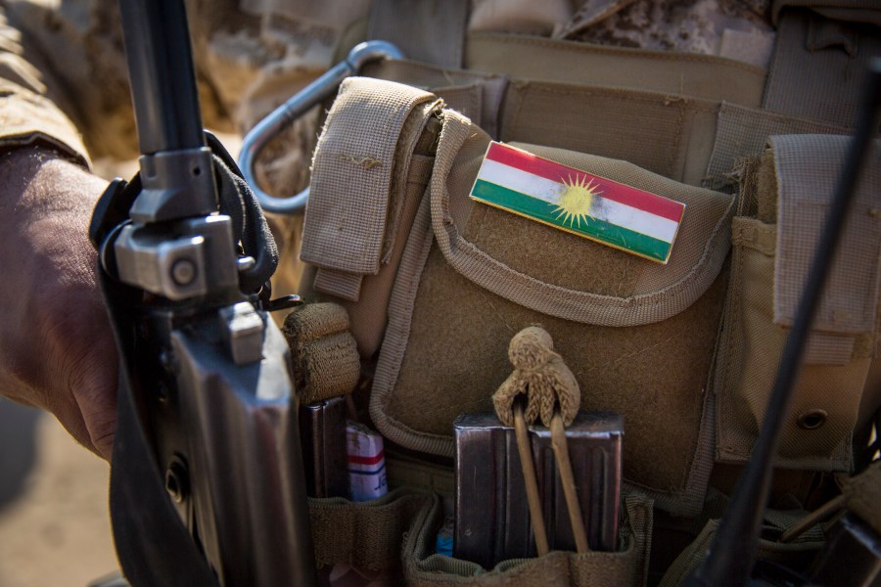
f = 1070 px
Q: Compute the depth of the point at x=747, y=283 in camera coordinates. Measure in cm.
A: 38.3 cm.
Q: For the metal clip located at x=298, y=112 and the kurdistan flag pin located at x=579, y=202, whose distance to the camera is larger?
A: The metal clip.
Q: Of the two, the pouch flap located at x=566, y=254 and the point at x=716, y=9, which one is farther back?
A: The point at x=716, y=9.
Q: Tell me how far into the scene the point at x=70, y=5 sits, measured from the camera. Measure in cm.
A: 57.1 cm.
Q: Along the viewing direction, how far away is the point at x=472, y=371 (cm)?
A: 40.0 cm.
